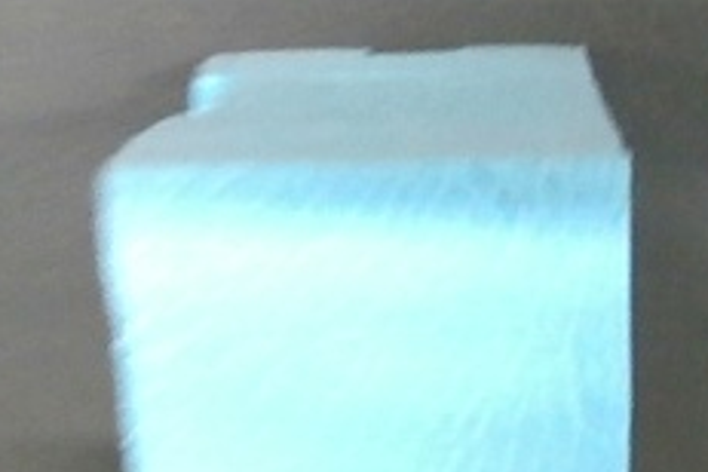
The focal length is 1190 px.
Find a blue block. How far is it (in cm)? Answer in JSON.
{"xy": [369, 252], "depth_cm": 12.3}
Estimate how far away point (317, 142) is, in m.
0.13
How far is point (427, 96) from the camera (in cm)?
15.3
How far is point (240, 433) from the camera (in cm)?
13.0
